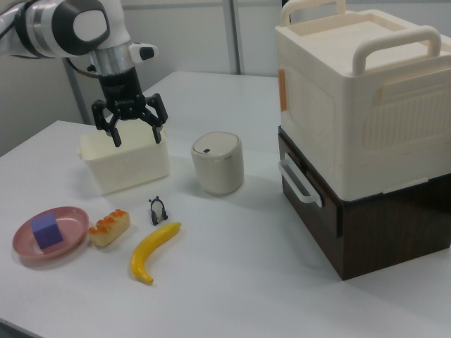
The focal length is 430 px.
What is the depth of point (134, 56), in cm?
81.7
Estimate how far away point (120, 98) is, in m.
0.83
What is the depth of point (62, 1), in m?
0.69
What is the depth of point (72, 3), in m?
0.69
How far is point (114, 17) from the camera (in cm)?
76.7
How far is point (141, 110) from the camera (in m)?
0.87
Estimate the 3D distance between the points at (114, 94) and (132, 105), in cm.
4.8
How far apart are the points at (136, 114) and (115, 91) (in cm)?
6.5
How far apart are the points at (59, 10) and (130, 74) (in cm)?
18.3
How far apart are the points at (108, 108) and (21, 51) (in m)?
0.20
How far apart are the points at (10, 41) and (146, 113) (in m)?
0.28
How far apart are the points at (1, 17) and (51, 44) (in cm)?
11.0
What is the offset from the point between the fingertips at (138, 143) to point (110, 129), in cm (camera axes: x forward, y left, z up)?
-2.3, 5.5, 2.7
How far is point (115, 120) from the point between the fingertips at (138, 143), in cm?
7.2
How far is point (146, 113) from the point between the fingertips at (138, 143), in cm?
7.3
